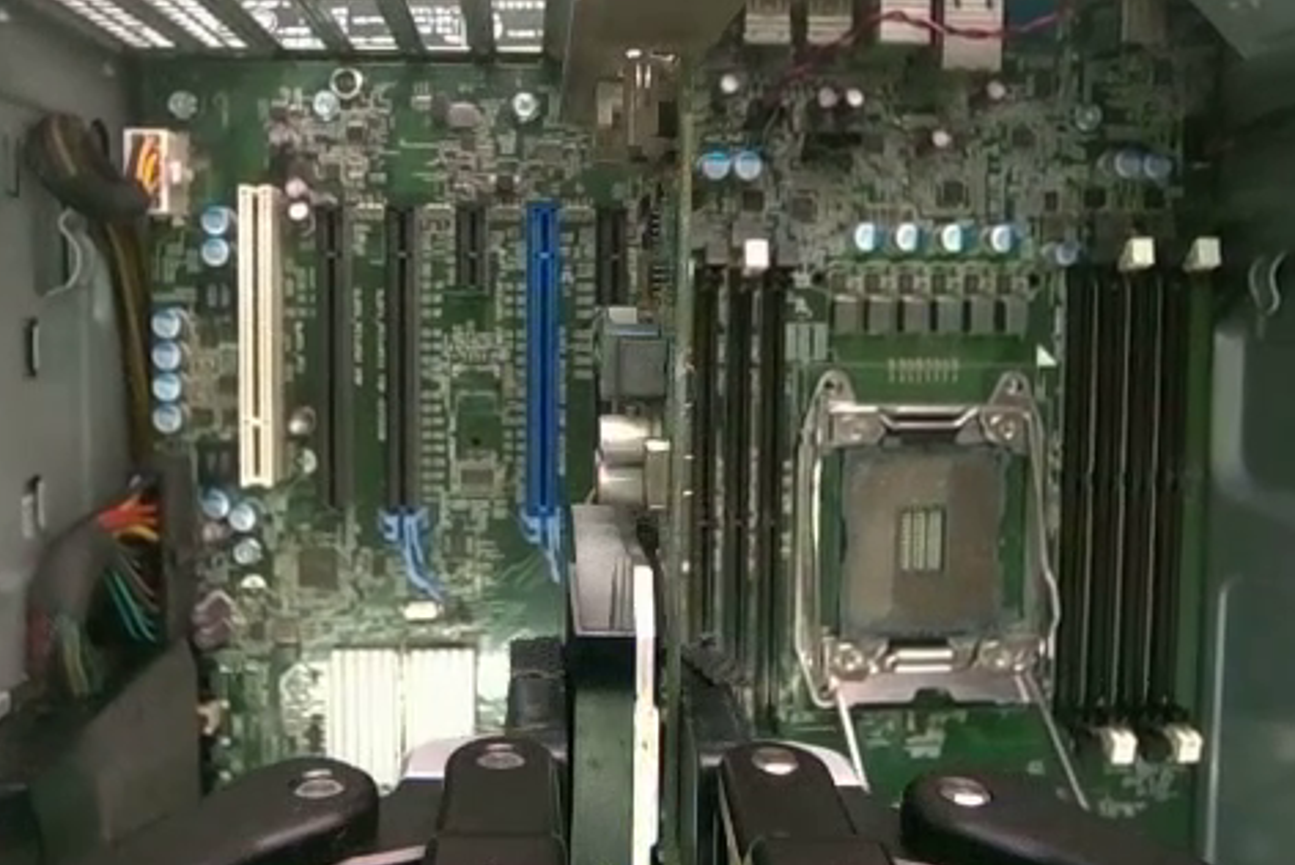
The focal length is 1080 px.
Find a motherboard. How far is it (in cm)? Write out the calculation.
Location: (835, 314)
Edge pixels: (151, 391), (1199, 417)
Apparent size = √((1199 − 151)² + (417 − 391)²) = 1048 px
Real size ≈ 31.6 cm
Depth = focal length × real size ÷ apparent size = 1080 × 31.6 ÷ 1048 = 32.6 cm
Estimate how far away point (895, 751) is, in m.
0.33
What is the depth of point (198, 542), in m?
0.31
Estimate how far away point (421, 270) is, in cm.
31.9
